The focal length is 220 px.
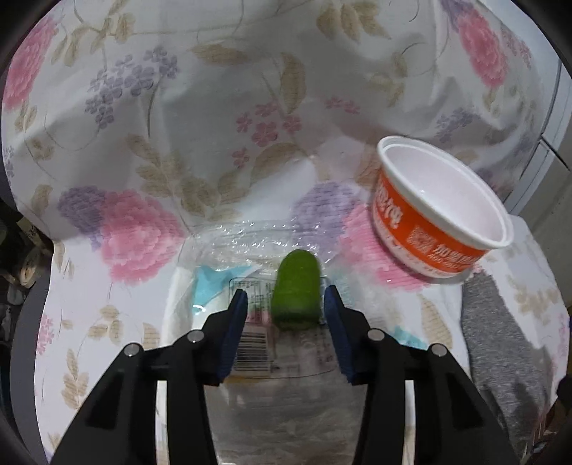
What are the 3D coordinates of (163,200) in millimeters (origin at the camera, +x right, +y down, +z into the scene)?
(-107, -35, 170)

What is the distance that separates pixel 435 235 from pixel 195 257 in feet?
0.625

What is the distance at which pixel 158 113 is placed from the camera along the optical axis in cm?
11.2

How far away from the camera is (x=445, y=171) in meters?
0.177

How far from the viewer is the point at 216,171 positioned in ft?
0.540

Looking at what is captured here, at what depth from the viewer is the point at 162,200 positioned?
17.0 centimetres

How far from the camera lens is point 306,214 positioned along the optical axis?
206mm

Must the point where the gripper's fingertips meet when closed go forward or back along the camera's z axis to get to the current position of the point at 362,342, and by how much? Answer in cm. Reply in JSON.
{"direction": "back", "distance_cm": 5.6}

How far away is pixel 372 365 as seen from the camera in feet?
0.213

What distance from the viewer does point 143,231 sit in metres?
0.191

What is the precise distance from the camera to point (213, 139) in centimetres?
14.3

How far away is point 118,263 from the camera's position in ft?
0.583

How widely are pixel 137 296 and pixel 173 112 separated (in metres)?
0.154

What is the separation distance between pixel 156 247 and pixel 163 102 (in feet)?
0.446

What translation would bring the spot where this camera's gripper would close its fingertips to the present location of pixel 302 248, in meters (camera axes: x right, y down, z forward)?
(0.015, -0.029, 0.058)

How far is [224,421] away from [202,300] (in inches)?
3.50

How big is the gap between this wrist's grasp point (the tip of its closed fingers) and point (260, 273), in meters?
0.046

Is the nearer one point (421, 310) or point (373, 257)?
point (421, 310)

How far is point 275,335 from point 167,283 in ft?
0.344

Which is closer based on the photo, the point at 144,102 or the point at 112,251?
the point at 144,102

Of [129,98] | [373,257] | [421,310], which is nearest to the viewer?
[129,98]

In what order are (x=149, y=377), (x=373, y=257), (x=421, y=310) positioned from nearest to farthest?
(x=149, y=377) < (x=421, y=310) < (x=373, y=257)

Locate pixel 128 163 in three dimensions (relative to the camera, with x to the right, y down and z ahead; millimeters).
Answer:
(-123, -61, 132)

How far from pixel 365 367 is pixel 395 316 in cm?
9.6

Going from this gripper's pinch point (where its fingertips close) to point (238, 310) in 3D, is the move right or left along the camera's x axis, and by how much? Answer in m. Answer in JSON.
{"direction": "left", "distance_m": 0.022}

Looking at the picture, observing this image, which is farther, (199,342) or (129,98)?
(129,98)

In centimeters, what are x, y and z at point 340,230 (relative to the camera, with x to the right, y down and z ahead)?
(5.1, -1.0, 19.9)
